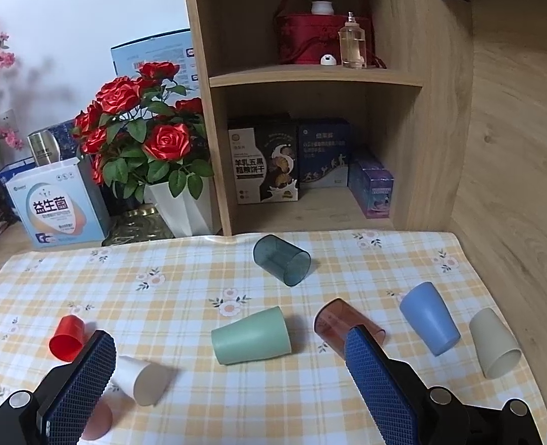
Prompt: Which of the dark teal cup located at (281,260) and the brown cup located at (338,316) is at the greater distance from the camera?
Response: The dark teal cup.

Prompt: Which of the surface at (380,133) and the green cup located at (251,336) is at the greater distance from the camera?
Response: The surface at (380,133).

Prompt: Which of the white cup located at (144,380) and the red cup located at (66,339) is at the greater distance from the camera?
Response: The red cup.

Prompt: Which of the surface at (101,371) and the blue cup located at (430,318) is at the greater distance from the camera?
Response: The blue cup located at (430,318).

Prompt: Which of the surface at (177,274) and the surface at (246,187) is at the greater distance from the camera?
Response: The surface at (246,187).

